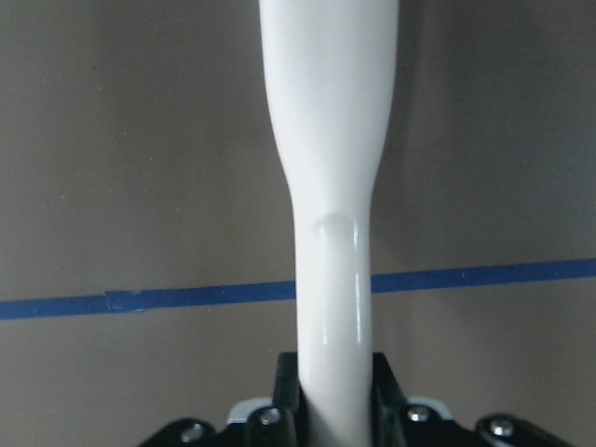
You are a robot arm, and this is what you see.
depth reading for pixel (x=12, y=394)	219 mm.
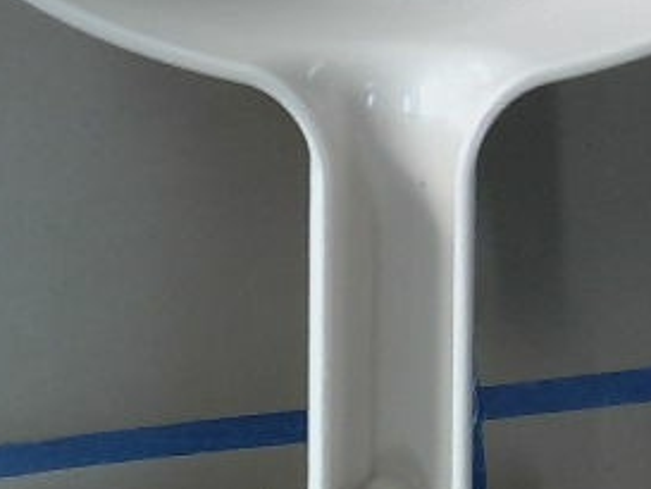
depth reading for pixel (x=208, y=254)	272 mm.
